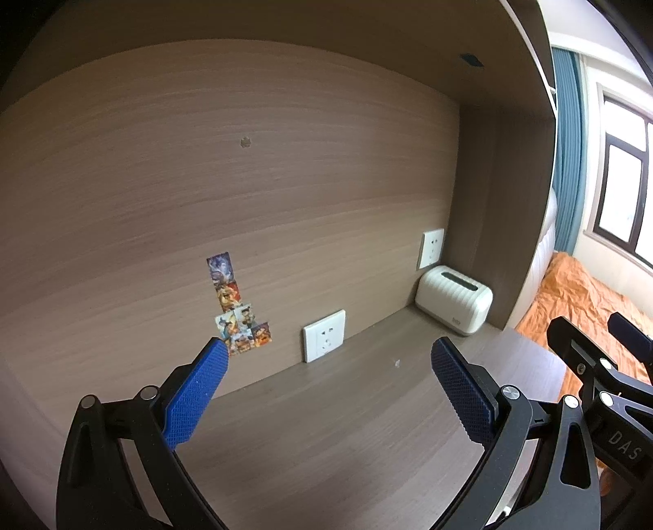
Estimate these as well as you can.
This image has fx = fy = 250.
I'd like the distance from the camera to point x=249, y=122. 9.0 inches
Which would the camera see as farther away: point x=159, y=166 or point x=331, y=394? point x=331, y=394
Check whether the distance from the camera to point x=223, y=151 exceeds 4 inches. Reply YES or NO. YES
